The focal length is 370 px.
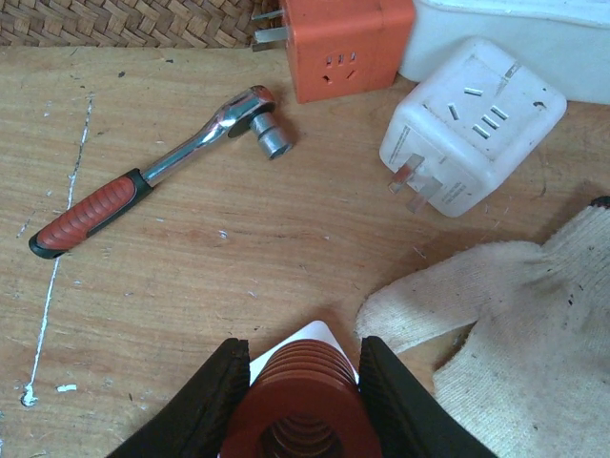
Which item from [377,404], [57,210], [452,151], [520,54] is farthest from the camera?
[57,210]

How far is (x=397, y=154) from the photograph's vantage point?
19.2 cm

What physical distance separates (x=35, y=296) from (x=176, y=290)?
0.078m

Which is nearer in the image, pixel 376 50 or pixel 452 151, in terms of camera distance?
pixel 452 151

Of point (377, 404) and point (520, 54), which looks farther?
point (520, 54)

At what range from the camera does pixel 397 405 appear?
6.1 centimetres

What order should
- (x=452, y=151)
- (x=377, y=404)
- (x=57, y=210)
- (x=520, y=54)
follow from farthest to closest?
1. (x=57, y=210)
2. (x=520, y=54)
3. (x=452, y=151)
4. (x=377, y=404)

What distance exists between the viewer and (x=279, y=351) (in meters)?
0.097

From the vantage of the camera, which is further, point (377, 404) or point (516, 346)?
point (516, 346)

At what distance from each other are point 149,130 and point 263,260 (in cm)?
10.8

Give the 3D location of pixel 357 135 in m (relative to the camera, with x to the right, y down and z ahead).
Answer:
(0.033, -0.054, 0.220)

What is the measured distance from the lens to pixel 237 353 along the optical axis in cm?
8.2

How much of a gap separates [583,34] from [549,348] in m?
0.144

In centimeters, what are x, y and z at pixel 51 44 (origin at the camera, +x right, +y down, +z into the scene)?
(-15.7, -11.5, 23.0)

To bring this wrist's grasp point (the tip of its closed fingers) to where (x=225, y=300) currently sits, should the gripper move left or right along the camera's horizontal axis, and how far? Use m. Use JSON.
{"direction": "left", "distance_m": 0.042}

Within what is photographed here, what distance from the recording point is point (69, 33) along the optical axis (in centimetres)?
21.8

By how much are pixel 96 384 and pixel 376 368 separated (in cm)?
17.3

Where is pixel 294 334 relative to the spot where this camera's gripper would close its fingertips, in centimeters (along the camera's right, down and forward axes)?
(-0.4, 2.0, 8.6)

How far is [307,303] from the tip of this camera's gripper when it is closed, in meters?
0.101

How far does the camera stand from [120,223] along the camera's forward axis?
0.209 meters

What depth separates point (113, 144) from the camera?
8.76 inches

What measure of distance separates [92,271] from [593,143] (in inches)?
11.69

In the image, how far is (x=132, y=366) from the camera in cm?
18.9

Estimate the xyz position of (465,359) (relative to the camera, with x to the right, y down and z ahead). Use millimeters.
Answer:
(76, 61, 170)

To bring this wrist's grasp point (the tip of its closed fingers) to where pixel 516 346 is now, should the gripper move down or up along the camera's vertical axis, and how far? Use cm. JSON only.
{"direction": "down", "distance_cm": 2.0}

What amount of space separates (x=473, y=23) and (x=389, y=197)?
0.303ft

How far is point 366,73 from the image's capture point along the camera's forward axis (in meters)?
0.208
